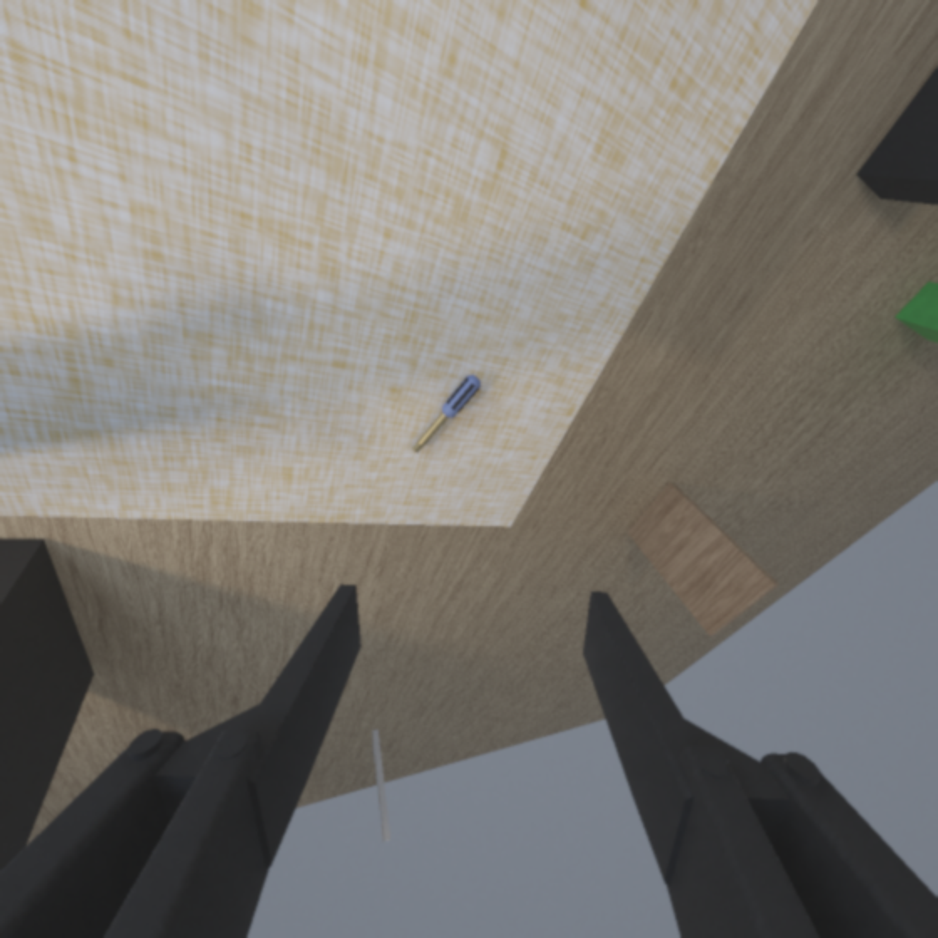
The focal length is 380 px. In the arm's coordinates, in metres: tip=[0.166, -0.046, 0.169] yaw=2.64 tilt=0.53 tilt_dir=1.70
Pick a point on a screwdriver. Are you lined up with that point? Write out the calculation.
Screwdriver: at (451, 407)
Going straight down, the gripper lands at: (372, 323)
Error right in the picture ~ 0.059 m
Error up in the picture ~ -0.080 m
Picture right, in the arm's axes = (cos(yaw), sin(yaw)) = (cos(2.64), sin(2.64)) = (-0.877, 0.481)
Picture up, in the arm's axes = (-sin(yaw), cos(yaw)) = (-0.481, -0.877)
Move = error right * picture right + error up * picture up = 0.059 * (-0.877, 0.481) + (-0.080) * (-0.481, -0.877) = (-0.013, 0.099) m
Target = tip + move = (0.166, -0.046) + (-0.013, 0.099) = (0.153, 0.053) m
Length of the move = sqrt((-0.013)**2 + 0.099**2) = 0.100 m
Lined up (within 0.02 m)? 0.100 >= 0.02, so no
